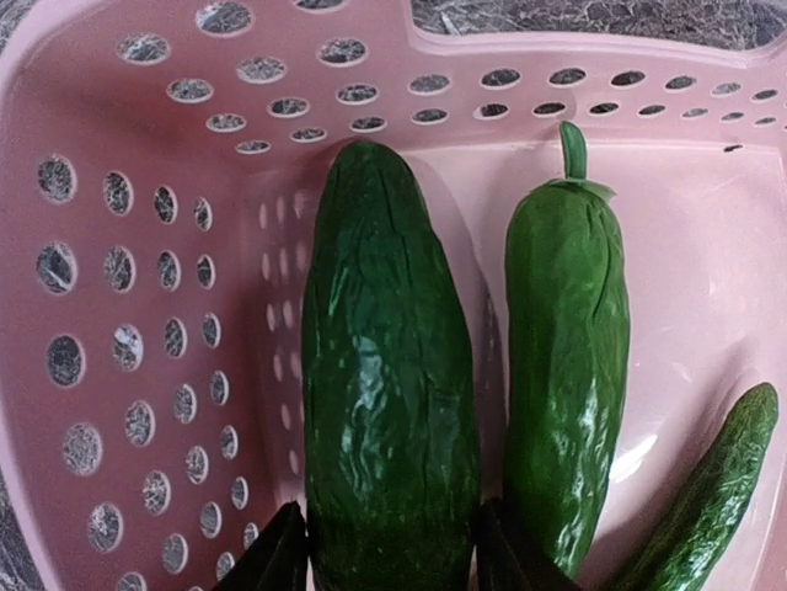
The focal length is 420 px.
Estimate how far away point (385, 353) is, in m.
0.077
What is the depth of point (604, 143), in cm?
10.6
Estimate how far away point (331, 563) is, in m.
0.077
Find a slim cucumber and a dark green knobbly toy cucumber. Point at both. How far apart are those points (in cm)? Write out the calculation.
Slim cucumber: at (676, 560), depth ≈ 8.5 cm
Dark green knobbly toy cucumber: at (391, 434), depth ≈ 7.5 cm
Offset across the image ≈ 9.9 cm
Depth offset = 8.5 - 7.5 = 1.0 cm
Distance = sqrt(offset across the image^2 + depth offset^2) = sqrt(9.9^2 + 1.0^2) = 10.0 cm
